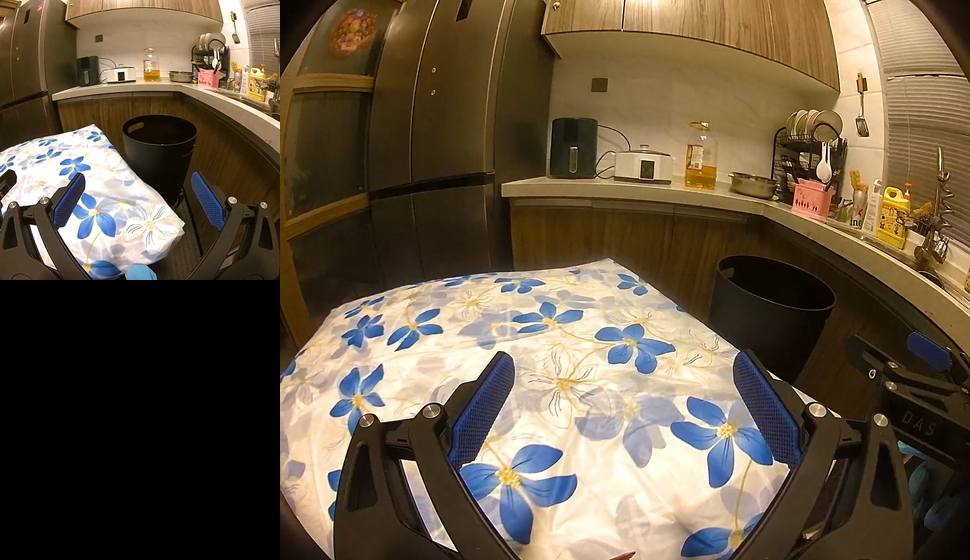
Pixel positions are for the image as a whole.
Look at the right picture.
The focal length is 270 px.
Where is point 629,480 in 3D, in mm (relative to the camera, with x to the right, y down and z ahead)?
(5, 165, 176)

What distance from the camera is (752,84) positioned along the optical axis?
3.668ft

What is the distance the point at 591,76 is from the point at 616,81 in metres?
0.14

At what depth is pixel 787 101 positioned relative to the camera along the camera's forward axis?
3.720 ft

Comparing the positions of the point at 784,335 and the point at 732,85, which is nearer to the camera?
the point at 784,335

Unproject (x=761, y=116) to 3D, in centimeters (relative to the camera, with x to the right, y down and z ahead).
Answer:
(82.4, -98.3, 120.2)

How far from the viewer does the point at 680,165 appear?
135.3 centimetres

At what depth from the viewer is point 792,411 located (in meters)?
0.07

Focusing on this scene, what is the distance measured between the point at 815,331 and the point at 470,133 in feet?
3.42

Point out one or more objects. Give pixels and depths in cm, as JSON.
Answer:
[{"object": "tall dark fridge", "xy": [431, 142], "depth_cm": 67.4}, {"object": "floral-cloth table", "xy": [422, 345], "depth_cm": 27.6}]

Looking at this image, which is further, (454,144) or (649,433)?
(454,144)

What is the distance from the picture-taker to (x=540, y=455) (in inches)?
7.24

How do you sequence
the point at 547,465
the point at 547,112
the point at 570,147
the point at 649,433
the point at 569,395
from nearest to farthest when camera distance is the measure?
the point at 547,465 → the point at 649,433 → the point at 569,395 → the point at 570,147 → the point at 547,112

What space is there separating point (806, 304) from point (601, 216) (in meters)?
0.72

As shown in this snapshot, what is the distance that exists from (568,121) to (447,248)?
77.3 centimetres

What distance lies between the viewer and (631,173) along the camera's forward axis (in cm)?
108.6

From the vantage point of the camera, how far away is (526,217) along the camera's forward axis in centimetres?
94.0

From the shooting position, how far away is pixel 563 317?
0.38 metres
